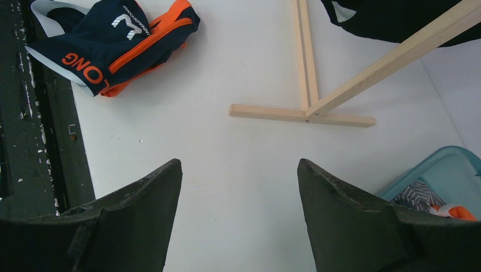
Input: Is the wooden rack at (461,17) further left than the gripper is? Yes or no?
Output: No
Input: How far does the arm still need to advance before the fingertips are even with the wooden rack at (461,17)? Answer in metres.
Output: 0.11 m
